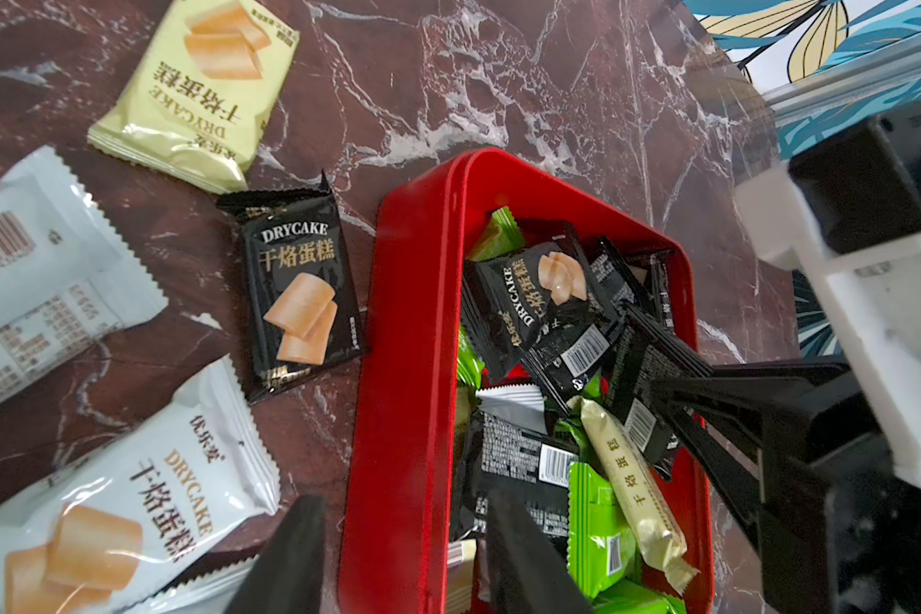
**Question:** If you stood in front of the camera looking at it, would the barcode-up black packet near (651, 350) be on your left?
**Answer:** yes

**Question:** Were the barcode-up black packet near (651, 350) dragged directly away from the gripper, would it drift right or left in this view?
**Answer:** right

